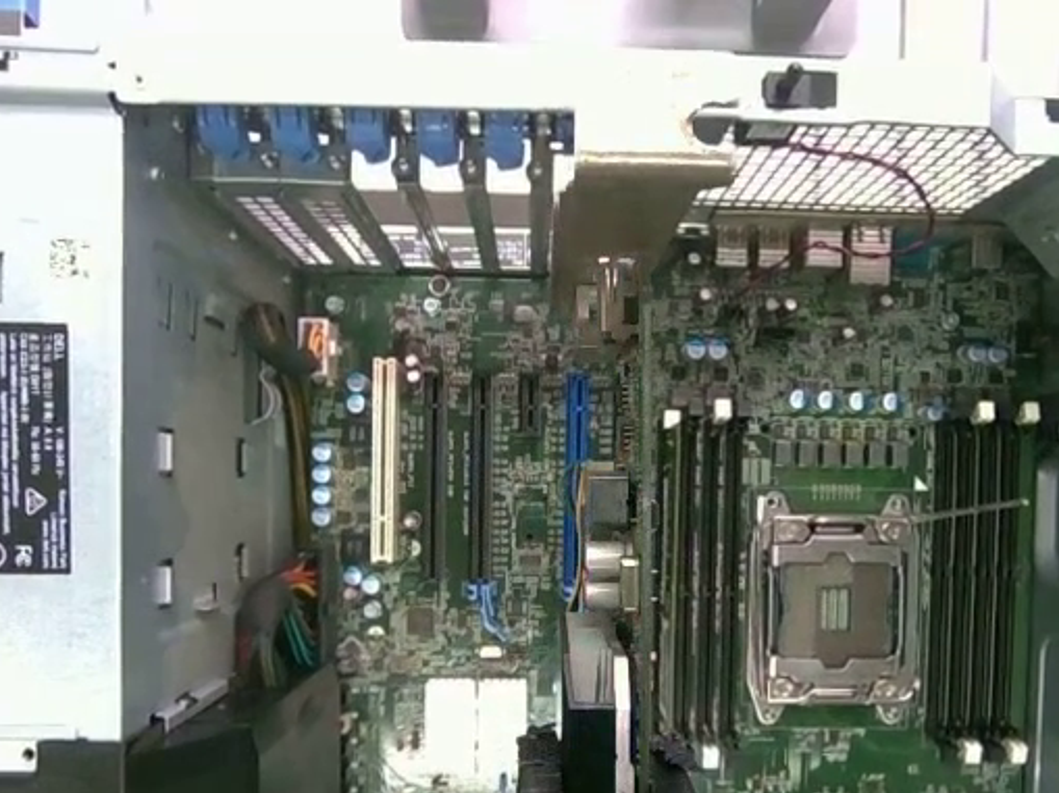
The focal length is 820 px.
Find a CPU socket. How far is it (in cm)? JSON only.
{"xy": [835, 577], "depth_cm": 36.1}
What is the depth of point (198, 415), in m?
0.259
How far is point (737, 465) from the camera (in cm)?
35.5
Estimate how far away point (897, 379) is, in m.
0.362
